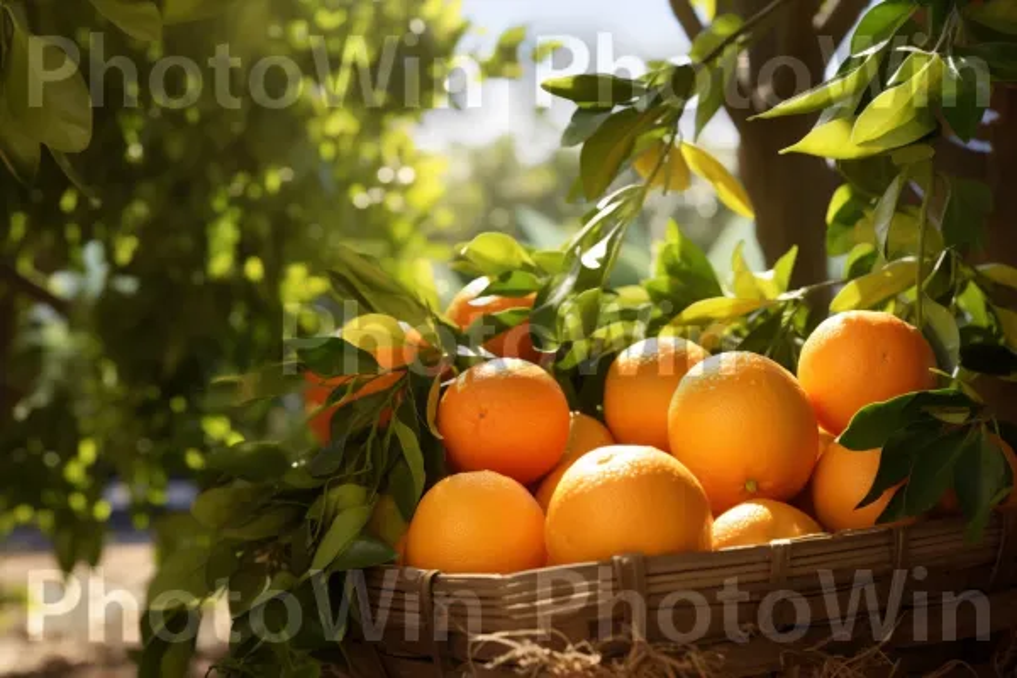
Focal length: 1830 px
Prompt: Can I get the width of the small green stem near x=922, y=251? (in m)
Response: about 0.003 meters

Prompt: Roughly how long would you say the small green stem near x=922, y=251 is? (in m)
Response: about 0.077 meters

Prompt: Give me the depth of the small green stem near x=922, y=251. (in m)
Response: about 0.926 meters

Prompt: Give me a length estimate for the orange near x=626, y=507. (in m)
Response: about 0.076 meters

